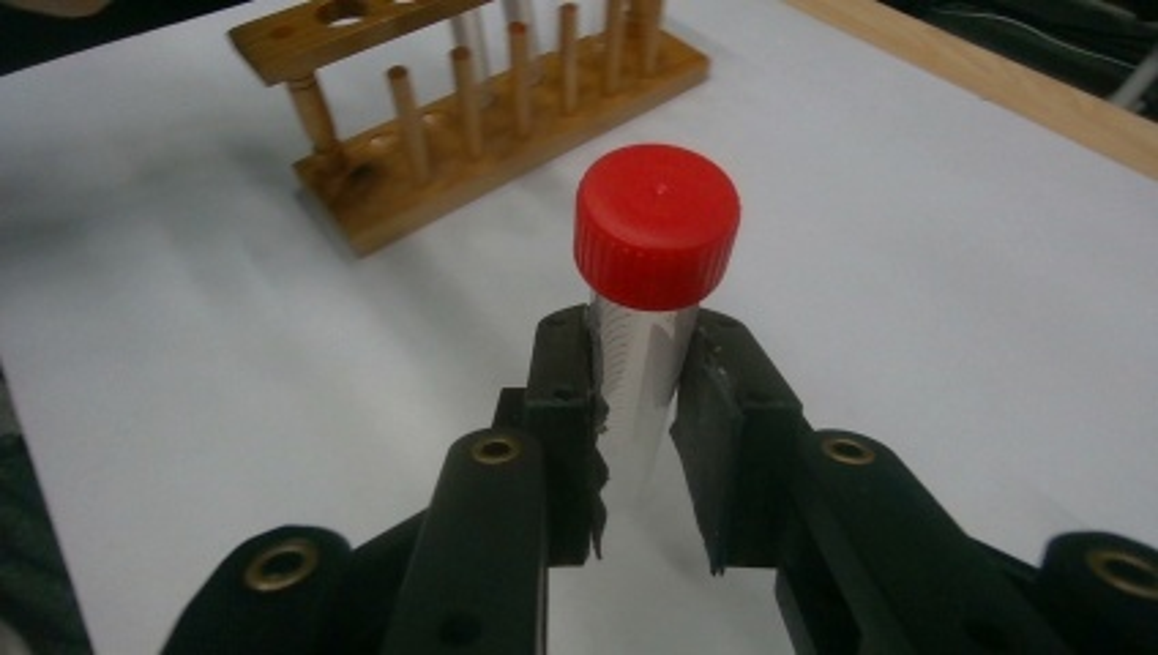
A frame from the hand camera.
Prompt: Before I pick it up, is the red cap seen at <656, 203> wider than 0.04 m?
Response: no

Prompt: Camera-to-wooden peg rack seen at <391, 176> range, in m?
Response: approx. 0.294 m

